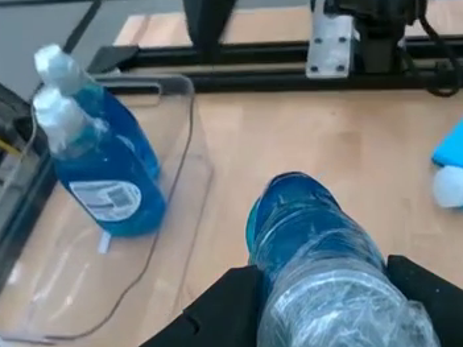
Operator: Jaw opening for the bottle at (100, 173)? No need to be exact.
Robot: 67 millimeters
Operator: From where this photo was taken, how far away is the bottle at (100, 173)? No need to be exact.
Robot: 361 millimeters
